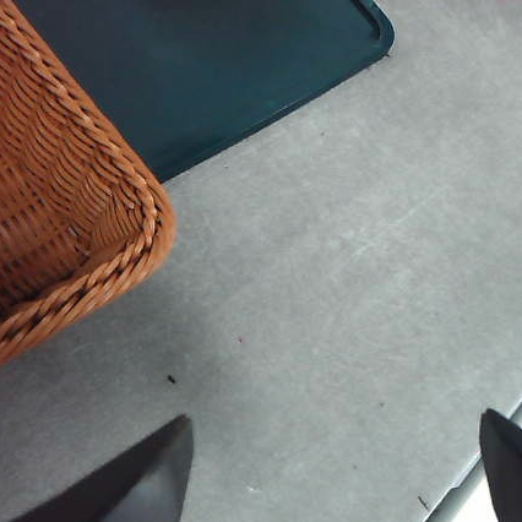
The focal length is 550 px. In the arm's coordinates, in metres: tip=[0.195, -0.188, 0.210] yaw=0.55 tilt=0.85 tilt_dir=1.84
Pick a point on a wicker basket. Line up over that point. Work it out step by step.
Wicker basket: at (69, 219)
Going straight down, the gripper lands at: (232, 505)
Error right in the image ≈ -0.099 m
Error up in the image ≈ 0.135 m
Image right, in the arm's axes = (cos(yaw), sin(yaw)) = (cos(0.55), sin(0.55)) = (0.853, 0.523)
Image up, in the arm's axes = (-sin(yaw), cos(yaw)) = (-0.523, 0.853)
Move = error right × image right + error up × image up = -0.099 × (0.853, 0.523) + 0.135 × (-0.523, 0.853) = (-0.155, 0.063) m
New position = tip + move = (0.195, -0.188) + (-0.155, 0.063) = (0.040, -0.125) m
Length of the move = √((-0.155)² + 0.063²) = 0.167 m
Already lined up (within 0.02 m)? 0.167 ≥ 0.02, so no
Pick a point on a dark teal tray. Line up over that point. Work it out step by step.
Dark teal tray: at (189, 76)
Going straight down, the gripper lands at: (232, 505)
Error right in the image ≈ -0.051 m
Error up in the image ≈ 0.257 m
Image right, in the arm's axes = (cos(yaw), sin(yaw)) = (cos(0.55), sin(0.55)) = (0.853, 0.523)
Image up, in the arm's axes = (-sin(yaw), cos(yaw)) = (-0.523, 0.853)
Move = error right × image right + error up × image up = -0.051 × (0.853, 0.523) + 0.257 × (-0.523, 0.853) = (-0.178, 0.193) m
New position = tip + move = (0.195, -0.188) + (-0.178, 0.193) = (0.017, 0.005) m
Length of the move = √((-0.178)² + 0.193²) = 0.263 m
Already lined up (within 0.02 m)? 0.263 ≥ 0.02, so no
